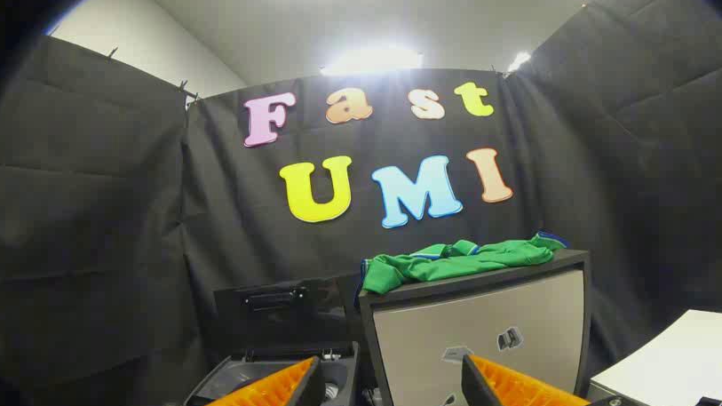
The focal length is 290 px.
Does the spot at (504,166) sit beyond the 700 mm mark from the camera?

yes

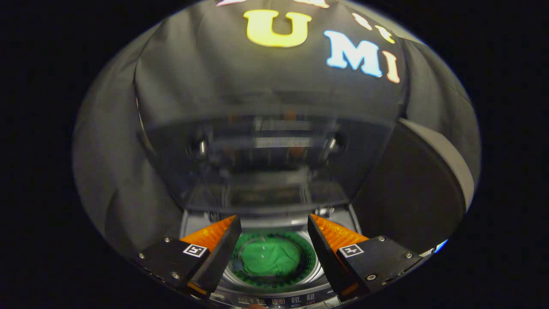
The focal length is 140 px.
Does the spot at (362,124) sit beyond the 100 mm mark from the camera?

yes

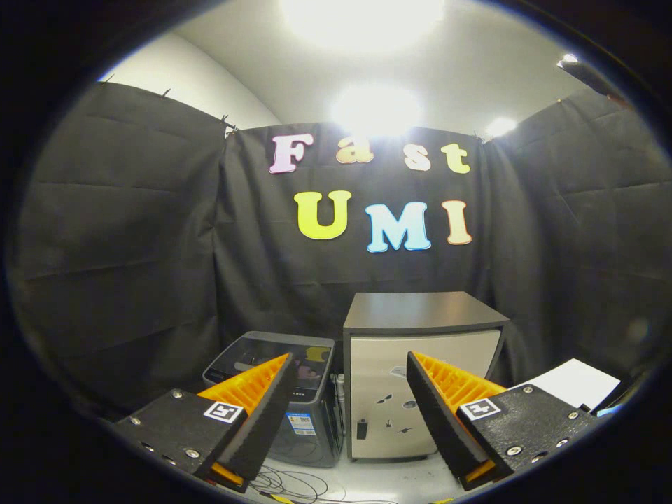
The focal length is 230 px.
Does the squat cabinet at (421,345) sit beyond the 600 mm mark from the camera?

no

